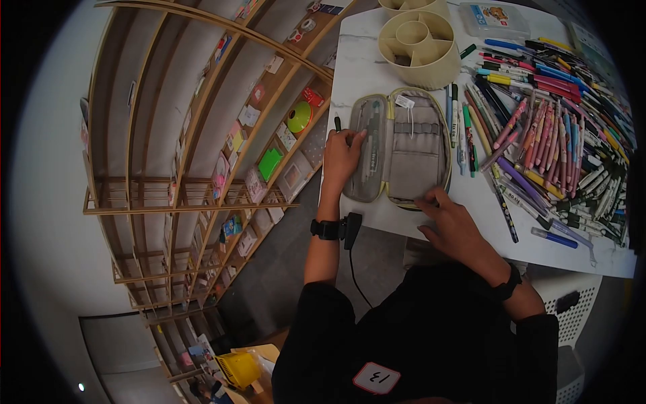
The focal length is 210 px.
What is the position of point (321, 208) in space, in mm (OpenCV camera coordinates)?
(-11, 13, 379)

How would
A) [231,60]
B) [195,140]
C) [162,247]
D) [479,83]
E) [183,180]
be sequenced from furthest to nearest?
1. [162,247]
2. [183,180]
3. [195,140]
4. [231,60]
5. [479,83]

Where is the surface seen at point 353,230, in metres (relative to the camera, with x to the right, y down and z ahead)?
(0.051, 0.057, 0.396)

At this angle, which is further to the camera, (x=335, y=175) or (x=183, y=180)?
(x=183, y=180)

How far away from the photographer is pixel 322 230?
0.368 m

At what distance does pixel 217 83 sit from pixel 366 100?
0.724 m

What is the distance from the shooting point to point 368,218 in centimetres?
43.5

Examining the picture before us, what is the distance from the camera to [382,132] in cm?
37.1

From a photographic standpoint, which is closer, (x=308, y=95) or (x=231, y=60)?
(x=231, y=60)

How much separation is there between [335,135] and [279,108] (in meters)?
0.855

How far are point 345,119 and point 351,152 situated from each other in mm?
131

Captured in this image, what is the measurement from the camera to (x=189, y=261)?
1.584 m

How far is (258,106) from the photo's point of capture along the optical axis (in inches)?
32.39

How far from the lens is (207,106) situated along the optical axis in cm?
77.3

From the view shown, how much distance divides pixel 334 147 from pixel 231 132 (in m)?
0.818

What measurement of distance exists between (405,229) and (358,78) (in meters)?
0.363

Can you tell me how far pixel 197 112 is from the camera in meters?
0.587

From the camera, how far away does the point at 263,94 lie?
796 millimetres

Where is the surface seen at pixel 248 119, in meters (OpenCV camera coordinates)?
(-0.344, -0.354, 0.802)

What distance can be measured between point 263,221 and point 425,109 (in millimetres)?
1523

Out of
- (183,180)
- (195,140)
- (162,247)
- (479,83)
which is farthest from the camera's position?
(162,247)

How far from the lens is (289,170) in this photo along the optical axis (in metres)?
1.477

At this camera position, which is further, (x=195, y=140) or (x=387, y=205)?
(x=195, y=140)
